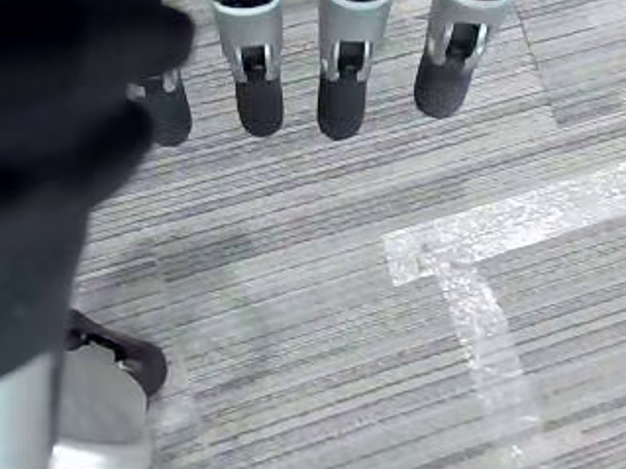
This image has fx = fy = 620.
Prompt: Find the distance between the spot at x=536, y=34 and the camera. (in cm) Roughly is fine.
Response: about 62 centimetres

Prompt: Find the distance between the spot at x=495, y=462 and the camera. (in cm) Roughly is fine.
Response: about 59 centimetres

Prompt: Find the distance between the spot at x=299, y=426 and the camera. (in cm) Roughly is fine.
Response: about 56 centimetres

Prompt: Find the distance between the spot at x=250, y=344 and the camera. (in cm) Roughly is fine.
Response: about 56 centimetres

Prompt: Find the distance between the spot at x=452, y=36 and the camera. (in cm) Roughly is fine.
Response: about 15 centimetres

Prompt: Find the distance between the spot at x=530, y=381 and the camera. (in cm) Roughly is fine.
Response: about 60 centimetres

